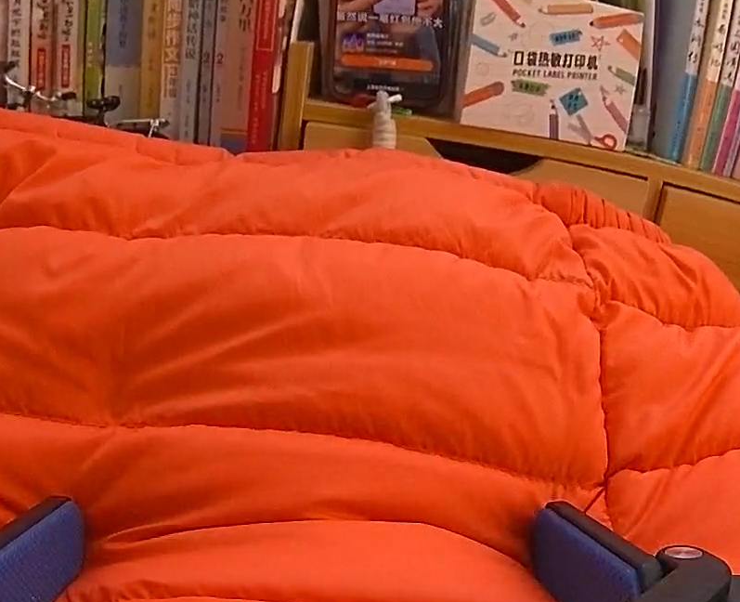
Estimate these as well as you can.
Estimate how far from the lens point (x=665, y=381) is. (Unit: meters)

0.172 m

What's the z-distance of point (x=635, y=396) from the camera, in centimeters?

16.8 cm

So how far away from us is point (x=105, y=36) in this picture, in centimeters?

43.4 cm

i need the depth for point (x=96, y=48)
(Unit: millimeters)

434 mm

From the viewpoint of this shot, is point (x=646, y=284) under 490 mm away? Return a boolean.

true

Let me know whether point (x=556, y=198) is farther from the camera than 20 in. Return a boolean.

false

